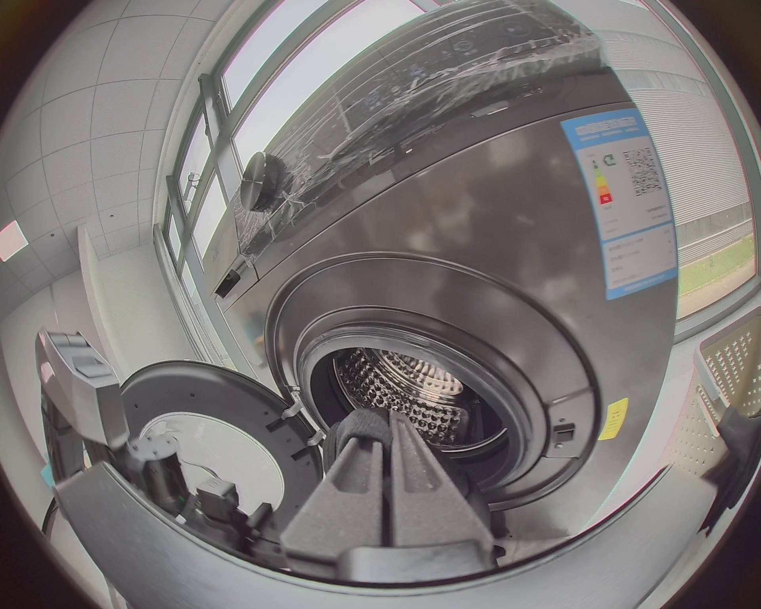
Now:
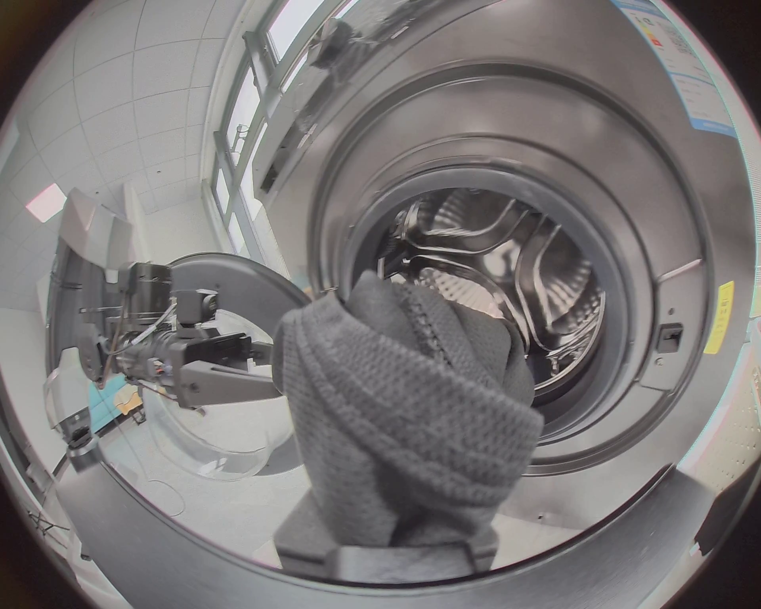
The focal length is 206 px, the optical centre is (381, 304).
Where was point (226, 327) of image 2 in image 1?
[205, 427]
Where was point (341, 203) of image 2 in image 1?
[292, 331]
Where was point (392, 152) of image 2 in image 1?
[330, 306]
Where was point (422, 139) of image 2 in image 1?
[353, 304]
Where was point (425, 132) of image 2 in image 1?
[355, 299]
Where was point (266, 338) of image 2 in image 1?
[242, 434]
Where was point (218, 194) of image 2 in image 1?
[170, 240]
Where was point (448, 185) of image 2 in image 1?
[376, 346]
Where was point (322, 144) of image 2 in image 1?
[269, 283]
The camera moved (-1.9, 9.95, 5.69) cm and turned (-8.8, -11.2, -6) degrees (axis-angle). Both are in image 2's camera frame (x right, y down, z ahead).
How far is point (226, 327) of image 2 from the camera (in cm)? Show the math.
Match in image 1: (205, 427)
Lens distortion: too large to triangulate
Depth by eye: about 27.1 cm
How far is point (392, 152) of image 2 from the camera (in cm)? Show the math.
Match in image 1: (330, 306)
Lens distortion: too large to triangulate
Depth by eye: about 15.5 cm
